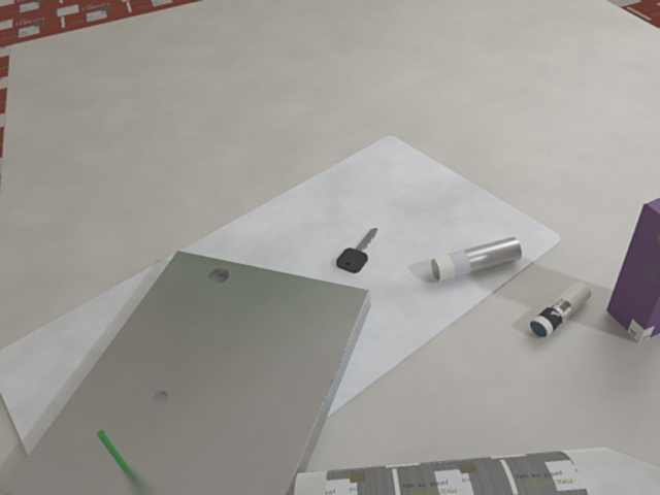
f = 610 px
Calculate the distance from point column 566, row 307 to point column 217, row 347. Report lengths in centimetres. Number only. 24
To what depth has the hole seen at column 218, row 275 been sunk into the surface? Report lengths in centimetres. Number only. 1
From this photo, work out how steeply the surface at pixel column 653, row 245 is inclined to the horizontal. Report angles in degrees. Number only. 90
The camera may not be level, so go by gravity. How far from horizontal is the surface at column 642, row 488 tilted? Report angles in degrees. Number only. 26
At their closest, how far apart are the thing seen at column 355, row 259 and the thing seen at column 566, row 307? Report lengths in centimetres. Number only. 13
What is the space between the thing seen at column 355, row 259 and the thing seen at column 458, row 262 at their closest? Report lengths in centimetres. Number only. 5
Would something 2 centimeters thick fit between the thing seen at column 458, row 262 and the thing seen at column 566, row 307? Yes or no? yes
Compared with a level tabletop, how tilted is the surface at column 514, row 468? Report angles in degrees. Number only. 31
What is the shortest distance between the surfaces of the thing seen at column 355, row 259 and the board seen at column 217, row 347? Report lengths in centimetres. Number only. 3
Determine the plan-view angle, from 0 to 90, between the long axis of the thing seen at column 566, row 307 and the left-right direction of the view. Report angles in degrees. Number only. 40
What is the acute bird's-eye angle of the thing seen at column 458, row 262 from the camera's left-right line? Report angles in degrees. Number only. 15
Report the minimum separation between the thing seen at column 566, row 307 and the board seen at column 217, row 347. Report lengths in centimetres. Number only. 11
